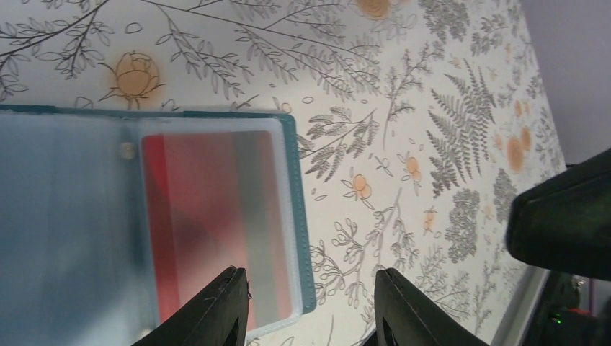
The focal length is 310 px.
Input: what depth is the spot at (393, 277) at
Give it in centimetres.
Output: 8.2 cm
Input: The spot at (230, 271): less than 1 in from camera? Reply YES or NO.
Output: NO
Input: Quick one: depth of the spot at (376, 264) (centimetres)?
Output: 20.4 cm
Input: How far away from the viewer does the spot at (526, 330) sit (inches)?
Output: 12.4 in
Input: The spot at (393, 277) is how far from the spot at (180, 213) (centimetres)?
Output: 8.4 cm
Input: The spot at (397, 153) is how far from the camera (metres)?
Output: 0.225 m
